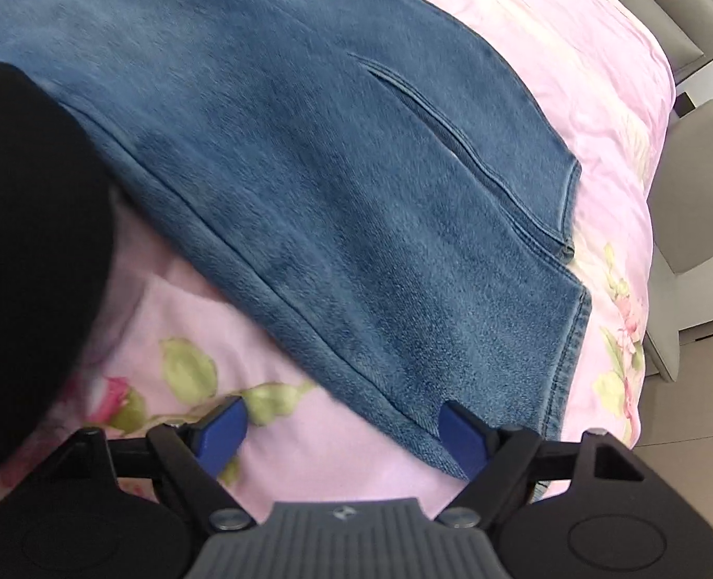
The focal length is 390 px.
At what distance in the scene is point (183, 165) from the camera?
16.6 centimetres

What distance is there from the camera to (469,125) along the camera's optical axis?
29.2 cm

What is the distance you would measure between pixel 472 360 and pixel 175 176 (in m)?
0.17

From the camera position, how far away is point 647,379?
0.77 m

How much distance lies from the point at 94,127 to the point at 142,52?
70 mm

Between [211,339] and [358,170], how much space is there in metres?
0.12

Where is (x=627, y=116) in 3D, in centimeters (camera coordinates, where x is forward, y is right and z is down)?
(49.3, 45.5, -29.8)

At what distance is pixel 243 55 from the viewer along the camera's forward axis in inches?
7.98

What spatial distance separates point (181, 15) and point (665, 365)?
1064 millimetres

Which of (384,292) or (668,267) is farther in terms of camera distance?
(668,267)

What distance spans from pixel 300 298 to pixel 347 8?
0.28 m

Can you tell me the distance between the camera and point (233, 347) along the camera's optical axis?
0.16 meters

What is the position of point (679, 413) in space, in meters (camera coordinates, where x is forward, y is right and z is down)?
(1.000, 1.176, 0.427)

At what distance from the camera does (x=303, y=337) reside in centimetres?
16.6

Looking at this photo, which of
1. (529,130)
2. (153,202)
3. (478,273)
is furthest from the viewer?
(529,130)

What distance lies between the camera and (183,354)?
0.502 feet

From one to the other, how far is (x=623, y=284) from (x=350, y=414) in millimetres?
305

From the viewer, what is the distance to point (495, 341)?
0.21 meters

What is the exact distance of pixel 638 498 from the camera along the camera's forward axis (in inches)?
1.97

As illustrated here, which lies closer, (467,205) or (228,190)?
(228,190)

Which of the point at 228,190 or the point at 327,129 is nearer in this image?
the point at 228,190

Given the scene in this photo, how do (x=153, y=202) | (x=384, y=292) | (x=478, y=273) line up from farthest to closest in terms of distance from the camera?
(x=478, y=273), (x=384, y=292), (x=153, y=202)

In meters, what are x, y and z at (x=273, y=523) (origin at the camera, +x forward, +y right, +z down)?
(0.052, -0.013, 0.036)
